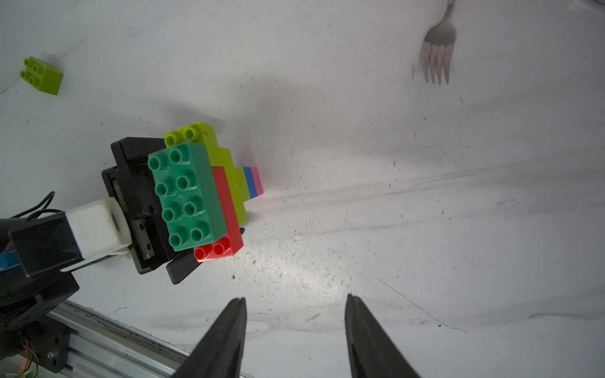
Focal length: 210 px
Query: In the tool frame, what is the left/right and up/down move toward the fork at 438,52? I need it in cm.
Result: right by 13.8 and up by 10.7
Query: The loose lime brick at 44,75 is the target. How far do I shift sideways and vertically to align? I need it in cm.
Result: left by 33.6 and up by 8.9
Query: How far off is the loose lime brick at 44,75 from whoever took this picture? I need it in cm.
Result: 28.2
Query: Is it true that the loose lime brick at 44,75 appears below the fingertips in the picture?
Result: no
